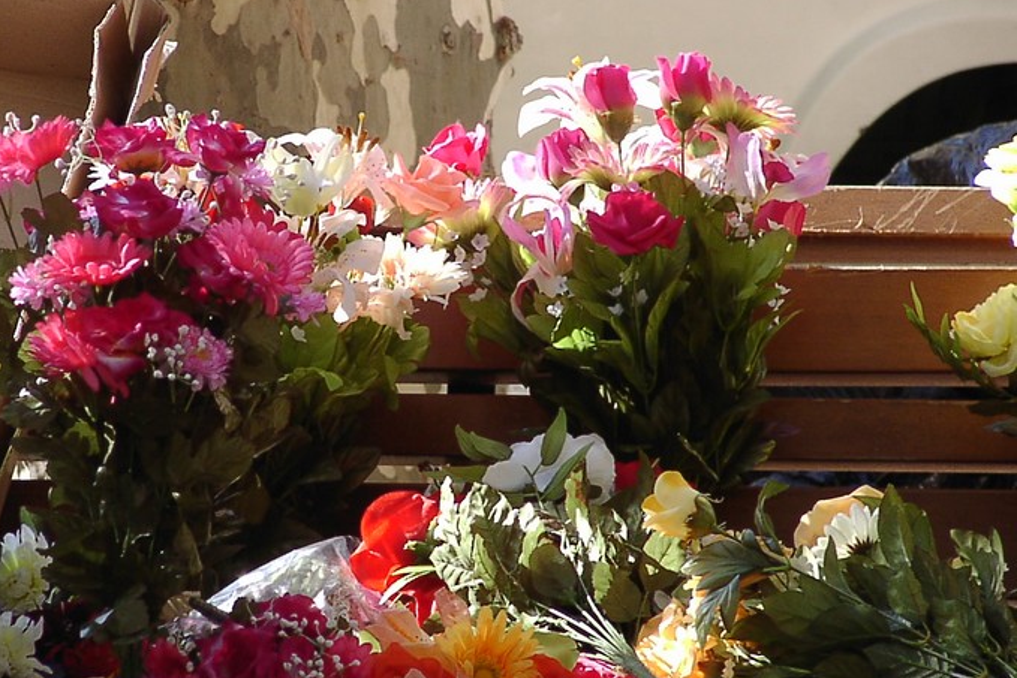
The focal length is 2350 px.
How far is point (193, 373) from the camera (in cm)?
163.4
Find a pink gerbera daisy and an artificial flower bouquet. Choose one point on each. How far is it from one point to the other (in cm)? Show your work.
Pink gerbera daisy: pixel (77, 268), depth ≈ 163.2 cm
Artificial flower bouquet: pixel (201, 334), depth ≈ 164.6 cm
Offset across the image ≈ 9.7 cm
Depth offset = 164.6 - 163.2 = 1.4 cm
Straight-line distance = √(offset across the image² + depth offset²) = √(9.7² + 1.4²) = 9.8 cm
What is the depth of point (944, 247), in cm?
230.1
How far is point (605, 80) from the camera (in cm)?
201.3
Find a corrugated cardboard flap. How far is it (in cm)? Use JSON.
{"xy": [119, 29], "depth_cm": 211.3}
